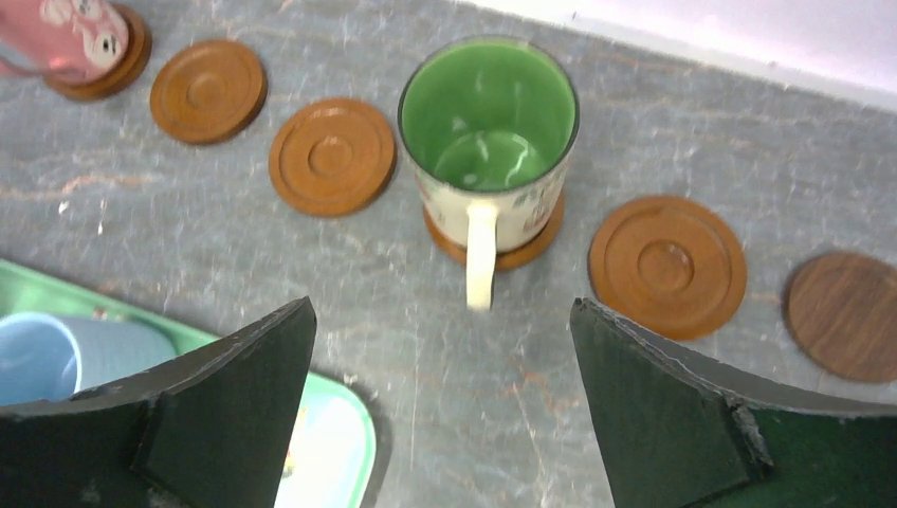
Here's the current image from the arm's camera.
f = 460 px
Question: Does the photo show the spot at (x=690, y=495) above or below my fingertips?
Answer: Below.

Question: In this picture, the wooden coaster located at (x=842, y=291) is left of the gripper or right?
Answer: Right.

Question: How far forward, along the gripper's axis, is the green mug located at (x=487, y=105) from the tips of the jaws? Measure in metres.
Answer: 0.19m.

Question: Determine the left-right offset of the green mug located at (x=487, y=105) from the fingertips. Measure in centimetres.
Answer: Right by 3cm.

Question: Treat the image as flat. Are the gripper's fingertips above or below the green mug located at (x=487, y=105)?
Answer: Below.

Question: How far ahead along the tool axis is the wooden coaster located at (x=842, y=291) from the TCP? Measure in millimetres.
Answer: 99mm.

